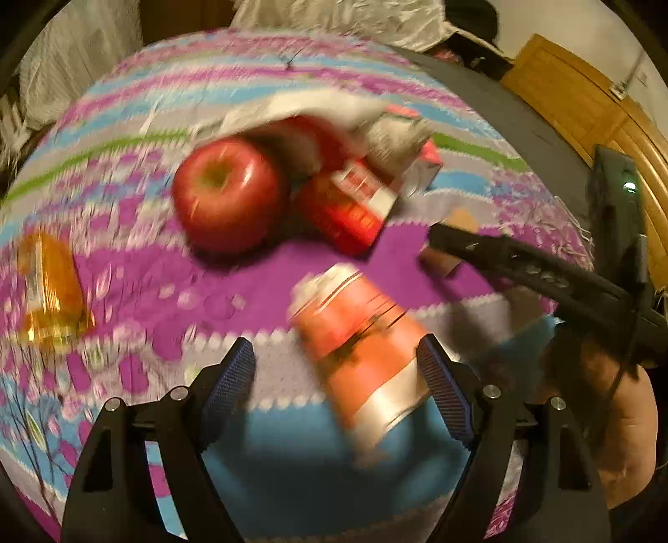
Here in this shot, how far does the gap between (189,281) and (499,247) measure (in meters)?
0.16

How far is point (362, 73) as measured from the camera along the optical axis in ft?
1.27

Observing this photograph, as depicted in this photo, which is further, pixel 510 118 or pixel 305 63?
pixel 510 118

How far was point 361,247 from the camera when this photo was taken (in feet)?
0.49

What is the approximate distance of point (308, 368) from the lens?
0.12 meters

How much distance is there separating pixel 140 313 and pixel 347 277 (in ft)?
0.36

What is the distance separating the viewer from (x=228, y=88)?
26.5cm

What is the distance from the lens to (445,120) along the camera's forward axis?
0.34m

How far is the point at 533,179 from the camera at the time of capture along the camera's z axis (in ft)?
1.06

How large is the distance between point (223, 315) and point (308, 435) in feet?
0.24

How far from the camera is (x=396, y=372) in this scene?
9.9 cm

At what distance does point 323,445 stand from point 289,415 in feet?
0.07

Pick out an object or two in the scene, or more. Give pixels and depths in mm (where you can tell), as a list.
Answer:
- wooden door (583,104)
- red apple (229,196): 109 mm
- orange wrapper (50,293)

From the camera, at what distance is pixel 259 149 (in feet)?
0.39

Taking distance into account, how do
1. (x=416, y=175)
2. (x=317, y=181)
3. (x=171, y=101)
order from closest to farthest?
(x=317, y=181) → (x=416, y=175) → (x=171, y=101)

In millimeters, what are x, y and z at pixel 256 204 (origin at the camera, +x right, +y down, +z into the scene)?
(-38, -35, 115)

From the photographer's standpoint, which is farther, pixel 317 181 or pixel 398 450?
pixel 317 181

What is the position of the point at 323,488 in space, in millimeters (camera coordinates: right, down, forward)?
(-6, 97, 87)
